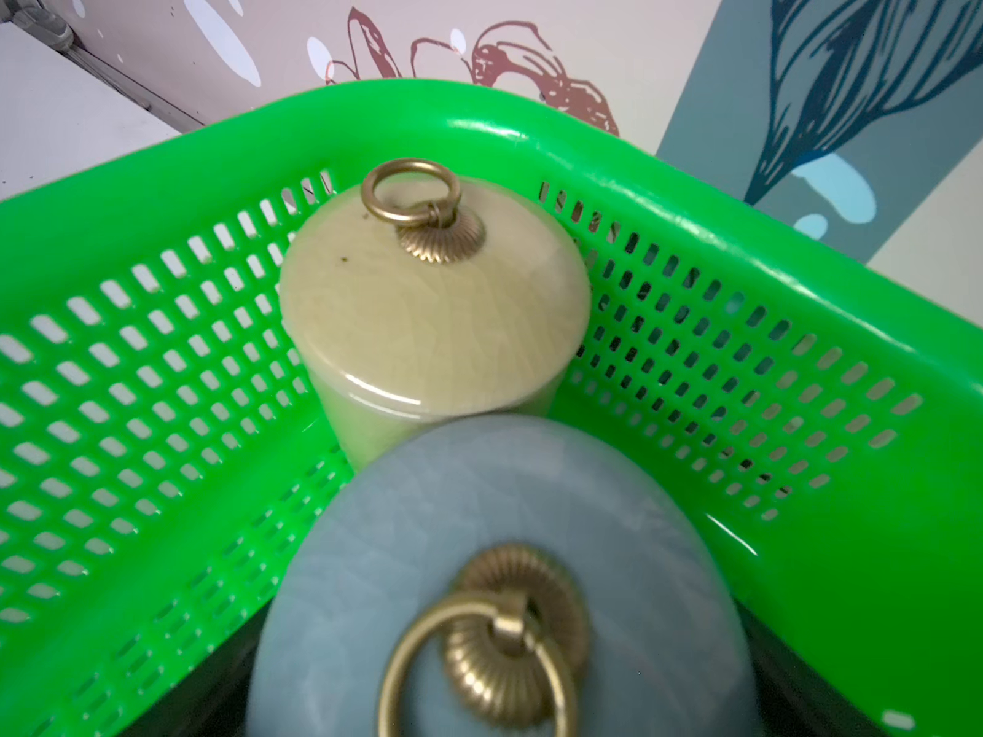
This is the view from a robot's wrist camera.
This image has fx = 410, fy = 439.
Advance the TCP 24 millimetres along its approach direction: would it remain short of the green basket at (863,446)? yes
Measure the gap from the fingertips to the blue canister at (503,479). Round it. 4 centimetres
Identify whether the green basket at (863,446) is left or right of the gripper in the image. right
